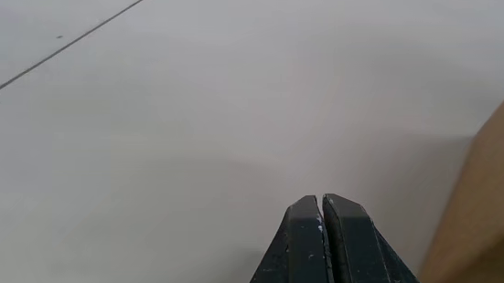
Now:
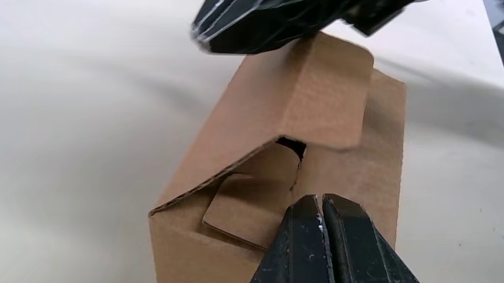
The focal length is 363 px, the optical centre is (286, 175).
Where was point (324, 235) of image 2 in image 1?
on the gripper
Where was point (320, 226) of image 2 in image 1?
on the gripper
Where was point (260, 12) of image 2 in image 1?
moved
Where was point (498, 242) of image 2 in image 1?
out of view
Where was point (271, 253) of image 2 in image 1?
on the gripper
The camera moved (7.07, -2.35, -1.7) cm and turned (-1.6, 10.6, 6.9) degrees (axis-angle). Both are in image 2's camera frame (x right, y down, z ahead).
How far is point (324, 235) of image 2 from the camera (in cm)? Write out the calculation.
Match in image 1: it moves with the camera, so can't triangulate
Estimated depth ≈ 7.3 cm
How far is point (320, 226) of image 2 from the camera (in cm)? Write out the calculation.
Match in image 1: it moves with the camera, so can't triangulate
Estimated depth ≈ 7.5 cm
